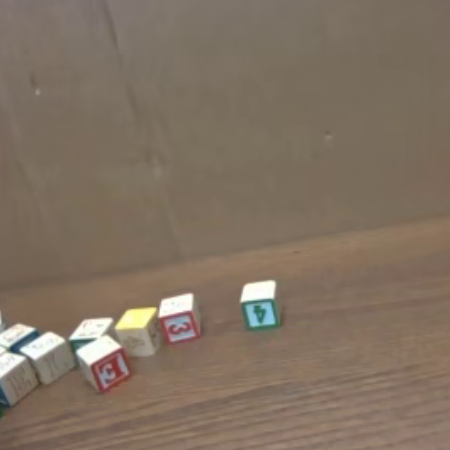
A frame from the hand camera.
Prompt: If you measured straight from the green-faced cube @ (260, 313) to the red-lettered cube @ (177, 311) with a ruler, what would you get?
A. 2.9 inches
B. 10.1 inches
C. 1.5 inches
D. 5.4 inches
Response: A

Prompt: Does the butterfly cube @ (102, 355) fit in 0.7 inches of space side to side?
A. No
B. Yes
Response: A

